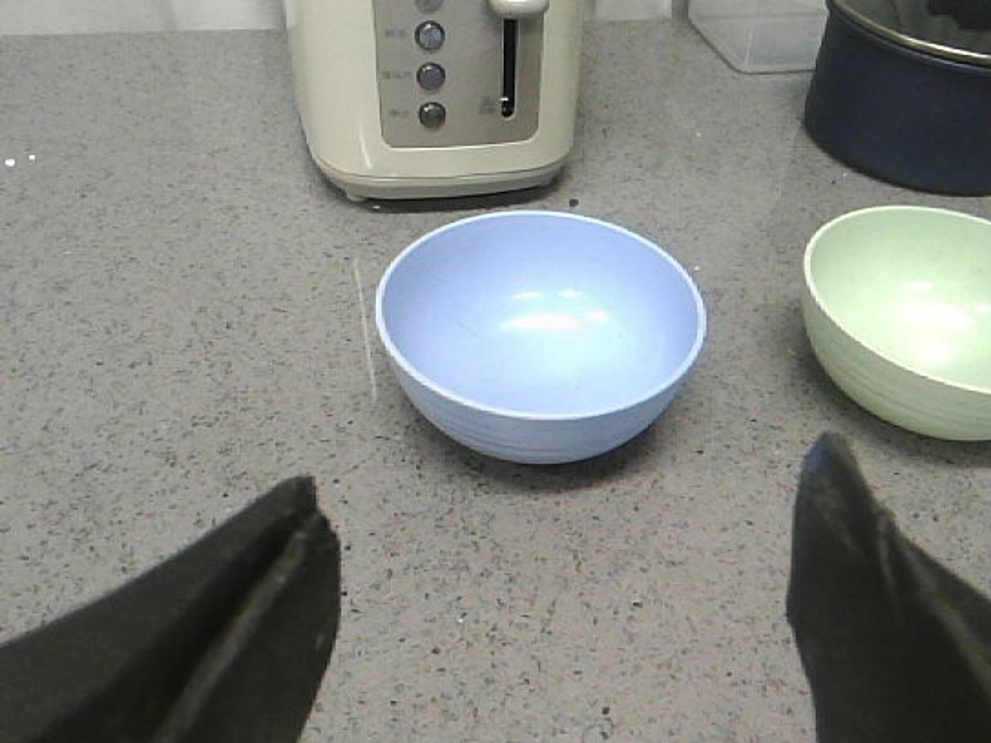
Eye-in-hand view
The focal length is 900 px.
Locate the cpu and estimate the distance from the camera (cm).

I'd need a view that shows the cpu, and this one doesn't.

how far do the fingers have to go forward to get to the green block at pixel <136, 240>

I can't spot any green block.

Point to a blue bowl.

<542, 333>

